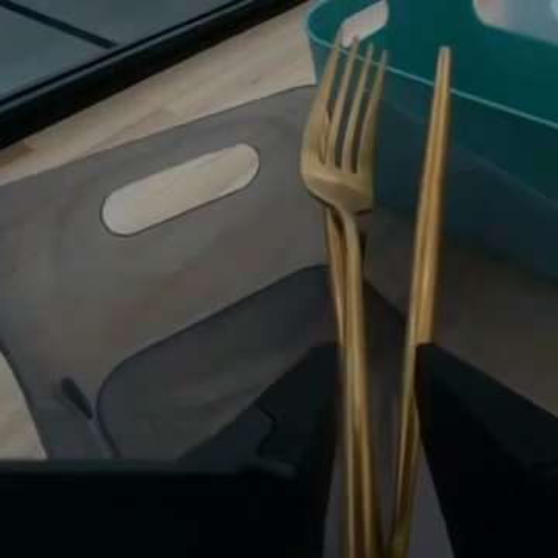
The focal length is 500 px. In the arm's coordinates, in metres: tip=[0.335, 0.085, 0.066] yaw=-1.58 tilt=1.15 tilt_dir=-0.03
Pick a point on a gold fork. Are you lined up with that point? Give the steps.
Gold fork: pixel (343, 171)
Where the gripper would land if lowered straight down: (360, 505)
Offset right in the image ≈ -0.009 m
Offset up in the image ≈ 0.068 m
Image right, in the arm's axes = (cos(yaw), sin(yaw)) = (cos(-1.58), sin(-1.58)) = (-0.009, -1.000)
Image up, in the arm's axes = (-sin(yaw), cos(yaw)) = (1.000, -0.009)
Move = offset right * image right + offset up * image up = -0.009 * (-0.009, -1.000) + 0.068 * (1.000, -0.009) = (0.068, 0.008) m
Goal = tip + move = (0.335, 0.085) + (0.068, 0.008) = (0.403, 0.093) m
Length of the move = sqrt(0.068^2 + 0.008^2) = 0.068 m
Lined up (within 0.02 m)? 0.068 >= 0.02, so no
